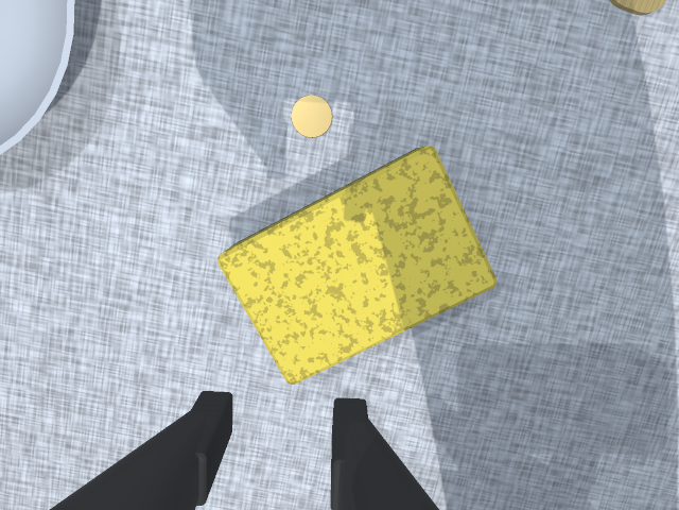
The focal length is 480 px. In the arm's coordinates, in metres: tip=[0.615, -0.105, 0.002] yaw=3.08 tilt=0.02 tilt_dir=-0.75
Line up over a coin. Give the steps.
Coin: at (311, 116)
Spot straight below the gripper: (308, 306)
Offset right in the image ≈ -0.005 m
Offset up in the image ≈ 0.085 m
Image right, in the arm's axes = (cos(yaw), sin(yaw)) = (cos(3.08), sin(3.08)) = (-0.998, 0.062)
Image up, in the arm's axes = (-sin(yaw), cos(yaw)) = (-0.062, -0.998)
Move = offset right × image right + offset up × image up = -0.005 × (-0.998, 0.062) + 0.085 × (-0.062, -0.998) = (0.000, -0.085) m
Target = tip + move = (0.615, -0.105) + (0.000, -0.085) = (0.615, -0.190) m
Distance to move = √(0.000² + (-0.085)²) = 0.085 m
Lined up before moving (within 0.02 m)? 0.085 ≥ 0.02, so no
